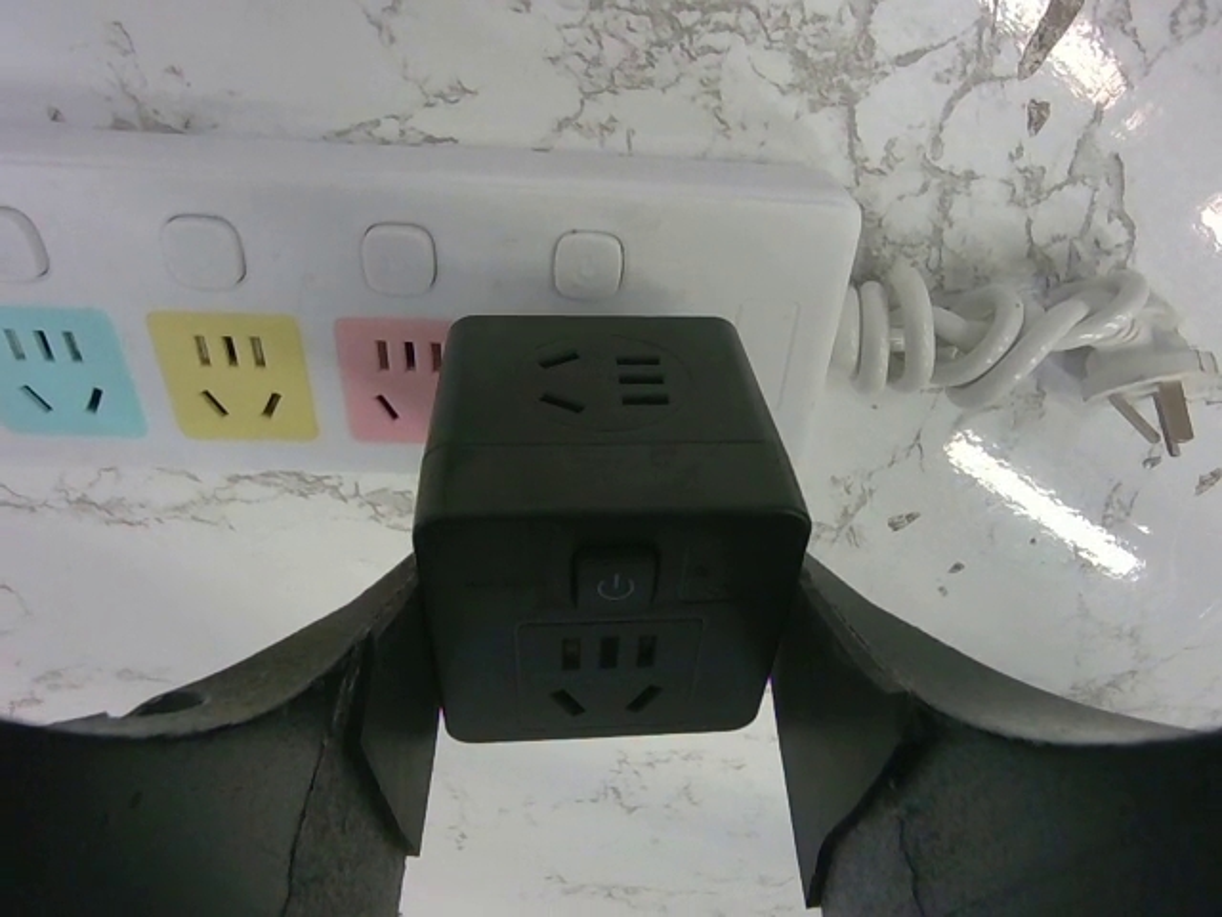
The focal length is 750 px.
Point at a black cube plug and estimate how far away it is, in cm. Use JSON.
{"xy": [611, 440], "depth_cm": 11.8}
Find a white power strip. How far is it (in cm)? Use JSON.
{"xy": [249, 230], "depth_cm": 15.9}
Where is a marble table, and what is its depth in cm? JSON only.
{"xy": [631, 77], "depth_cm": 17.3}
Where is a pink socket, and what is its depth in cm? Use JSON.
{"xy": [392, 373], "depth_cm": 18.0}
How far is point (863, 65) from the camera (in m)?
0.174
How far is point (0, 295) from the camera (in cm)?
16.4
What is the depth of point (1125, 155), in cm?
18.9
